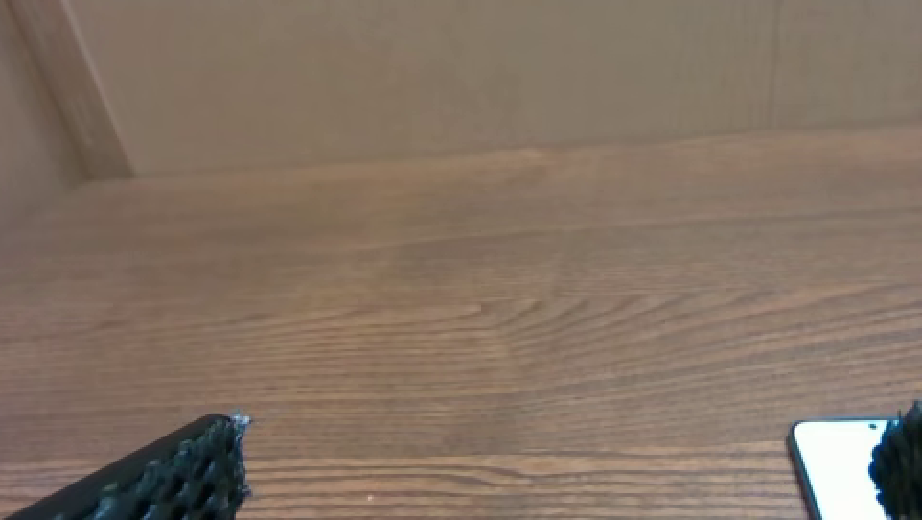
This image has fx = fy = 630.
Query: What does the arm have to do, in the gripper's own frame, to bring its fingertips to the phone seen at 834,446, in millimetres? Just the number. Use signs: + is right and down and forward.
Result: 135, 144, 143
